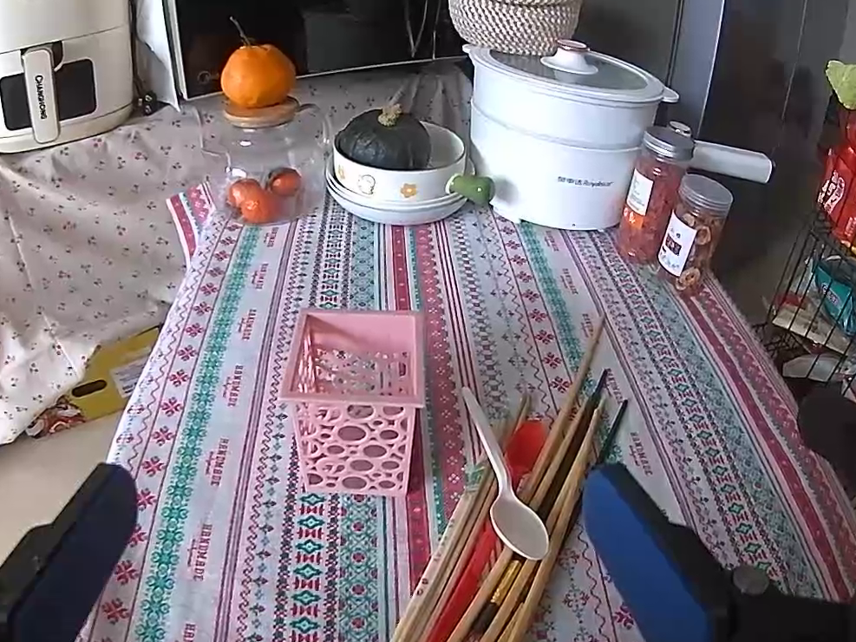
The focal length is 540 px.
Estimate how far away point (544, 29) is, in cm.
51.3
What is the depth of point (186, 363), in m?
0.43
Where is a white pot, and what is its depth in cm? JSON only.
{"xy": [557, 126], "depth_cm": 49.0}
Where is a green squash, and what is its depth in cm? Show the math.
Position in the image: (388, 138)
Endpoints: (338, 133), (430, 139)
Apparent size = sqrt((430 - 338)^2 + (139 - 133)^2) = 92 px
Real size: about 10.1 cm
Distance = focal length * real size / apparent size = 540 * 10.1 / 92 = 59.3 cm
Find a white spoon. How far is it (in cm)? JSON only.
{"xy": [519, 525], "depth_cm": 29.9}
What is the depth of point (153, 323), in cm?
73.8
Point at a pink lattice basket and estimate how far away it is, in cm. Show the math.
Position in the image: (355, 369)
Endpoints: (351, 492), (354, 311)
Apparent size = sqrt((354 - 351)^2 + (492 - 311)^2) = 181 px
Real size: about 11.7 cm
Distance = focal length * real size / apparent size = 540 * 11.7 / 181 = 34.9 cm
